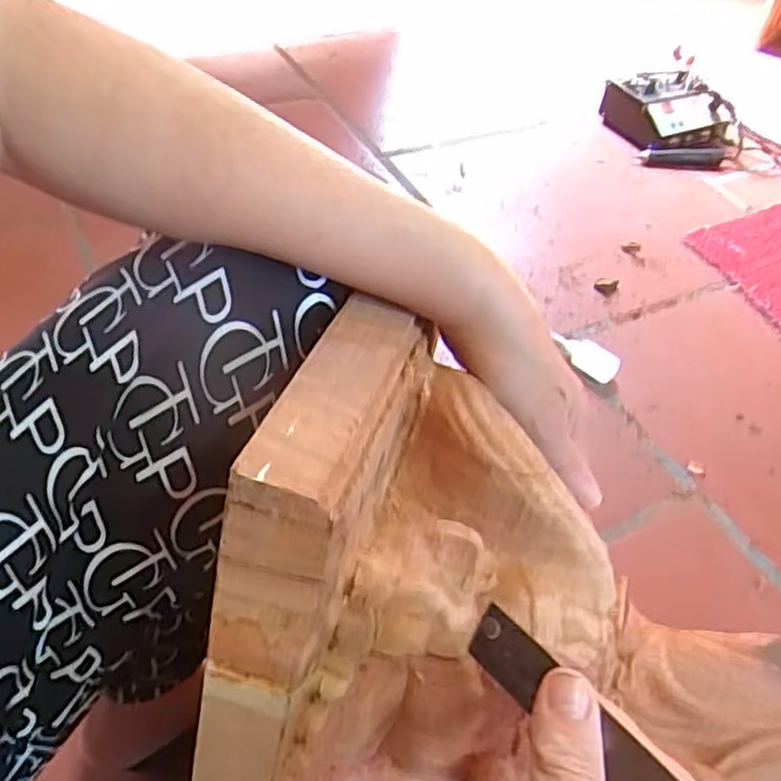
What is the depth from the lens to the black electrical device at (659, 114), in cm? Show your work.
Opposite edges: (601, 119), (736, 119)
Physical size across the view ≈ 25.0 cm
Size in the image = 736 − 601 = 135 px
Focal length ≈ 710 px
Distance = focal length × physical size ÷ size in the image = 710 × 25.0 ÷ 135 = 131.5 cm
